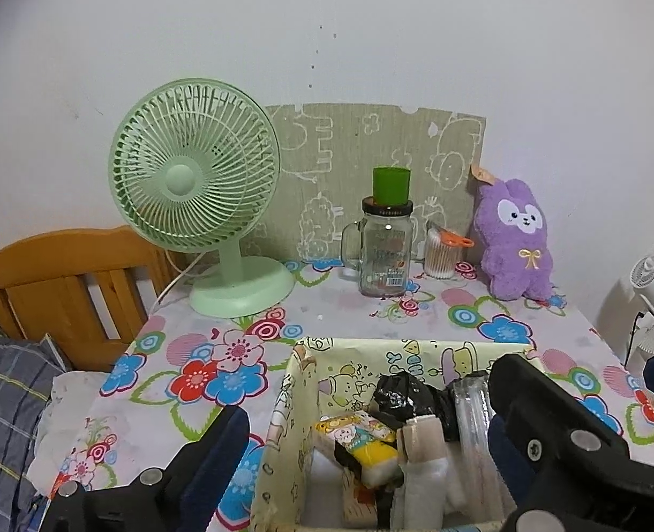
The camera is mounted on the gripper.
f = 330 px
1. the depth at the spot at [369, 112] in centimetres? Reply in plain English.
It's about 50.7 centimeters away.
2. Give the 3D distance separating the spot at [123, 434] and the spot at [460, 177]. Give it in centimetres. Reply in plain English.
Around 62.8 centimeters.
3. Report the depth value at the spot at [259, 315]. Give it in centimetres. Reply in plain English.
The camera is 45.7 centimeters from the spot at [259, 315].
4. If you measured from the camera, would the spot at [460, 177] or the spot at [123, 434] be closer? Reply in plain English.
The spot at [123, 434] sits closer.
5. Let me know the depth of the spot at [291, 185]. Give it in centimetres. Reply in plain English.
The depth is 56.5 centimeters.
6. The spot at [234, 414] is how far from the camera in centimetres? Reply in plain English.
10.1 centimeters or so.
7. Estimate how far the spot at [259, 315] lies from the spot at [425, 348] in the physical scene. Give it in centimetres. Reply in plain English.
~27.9 centimeters
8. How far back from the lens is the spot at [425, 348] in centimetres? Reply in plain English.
That's 23.7 centimeters.
